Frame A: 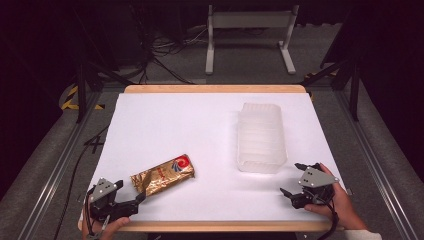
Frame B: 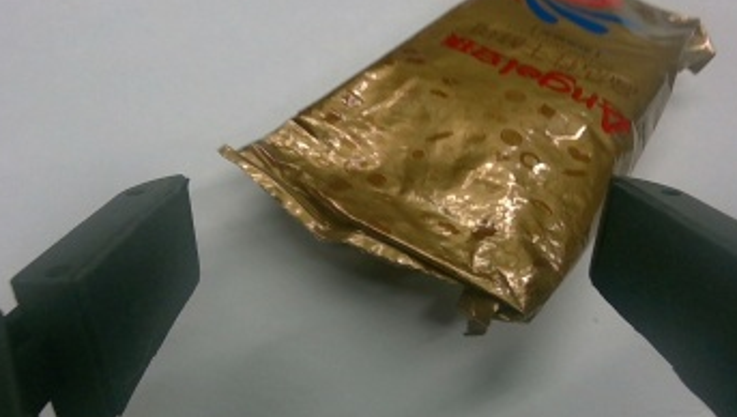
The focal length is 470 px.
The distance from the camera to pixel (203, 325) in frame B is 11.5 cm.
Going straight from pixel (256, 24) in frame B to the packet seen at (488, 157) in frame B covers 11.5 cm.
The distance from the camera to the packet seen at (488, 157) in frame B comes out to 12.1 cm.
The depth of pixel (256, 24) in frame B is 18.4 cm.
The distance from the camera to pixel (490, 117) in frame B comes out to 12.9 cm.
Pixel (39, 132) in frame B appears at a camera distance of 14.1 cm.
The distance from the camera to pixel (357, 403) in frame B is 11.1 cm.
